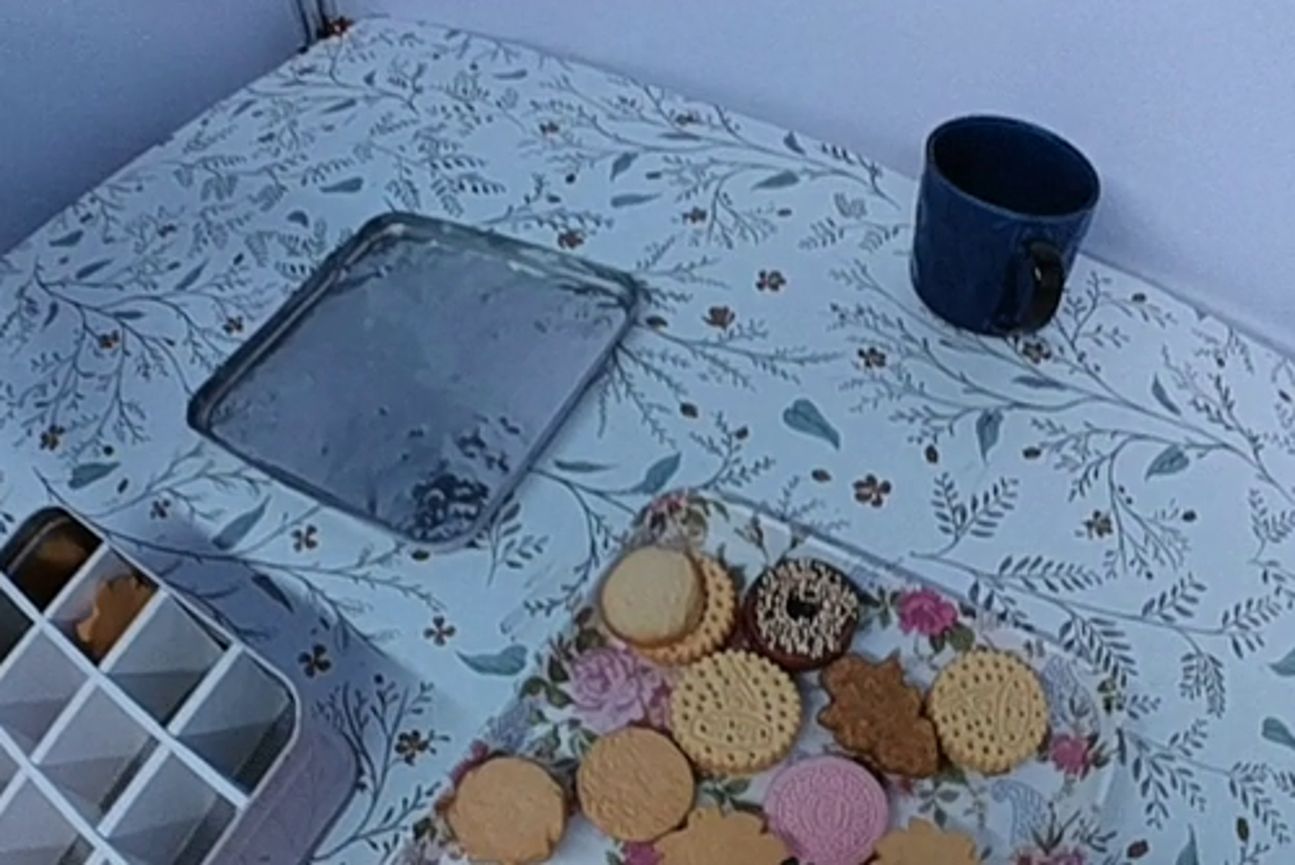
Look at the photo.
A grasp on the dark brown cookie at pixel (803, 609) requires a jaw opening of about 41 millimeters.
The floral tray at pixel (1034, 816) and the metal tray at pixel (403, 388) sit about 339 millimeters from each other.
